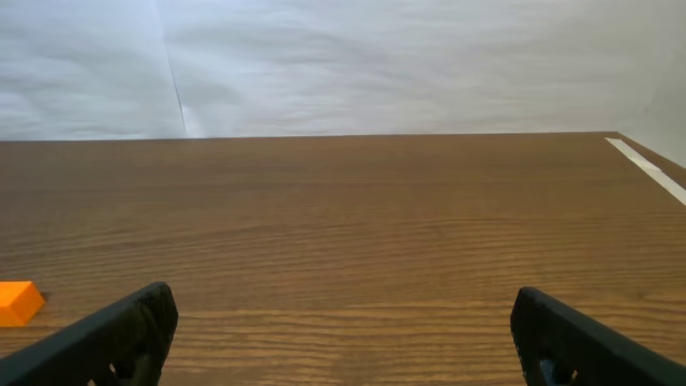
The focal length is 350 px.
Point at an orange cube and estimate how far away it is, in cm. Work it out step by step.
Position in the image: (23, 300)
Edge pixels: (22, 281), (22, 325)
Apparent span = 325 - 281 = 44 px
Real span ≈ 3.6 cm
Distance = focal length * real span / apparent span = 350 * 3.6 / 44 = 28.6 cm
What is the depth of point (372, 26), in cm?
53.4
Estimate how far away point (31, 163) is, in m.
0.542
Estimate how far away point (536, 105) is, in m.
0.614
